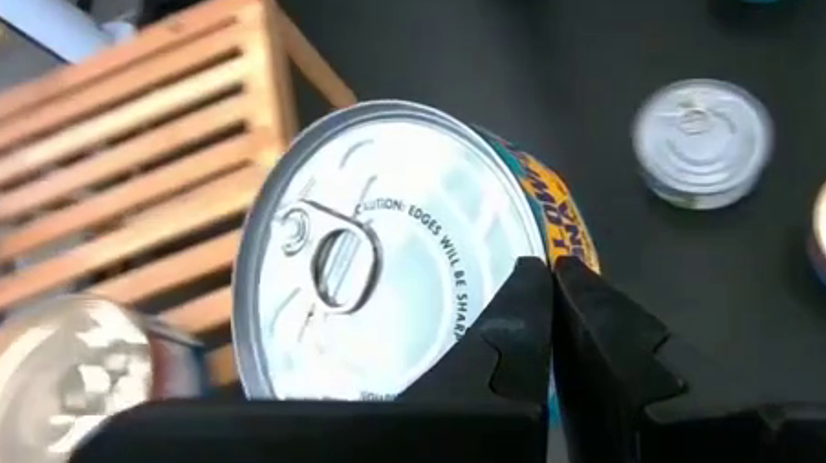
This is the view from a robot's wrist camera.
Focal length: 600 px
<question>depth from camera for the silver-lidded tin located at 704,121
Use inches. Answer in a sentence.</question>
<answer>The distance between the lens and the silver-lidded tin located at 704,121 is 15.6 inches.</answer>
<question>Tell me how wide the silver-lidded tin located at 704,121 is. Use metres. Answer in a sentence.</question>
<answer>A gripper closing on the silver-lidded tin located at 704,121 needs an opening of about 0.086 metres.</answer>
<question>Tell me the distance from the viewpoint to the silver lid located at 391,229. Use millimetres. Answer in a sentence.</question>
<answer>The distance between the lens and the silver lid located at 391,229 is 126 millimetres.</answer>
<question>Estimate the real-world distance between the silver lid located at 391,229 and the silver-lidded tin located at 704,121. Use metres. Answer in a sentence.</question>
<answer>Between the silver lid located at 391,229 and the silver-lidded tin located at 704,121, the distance is 0.319 metres.</answer>
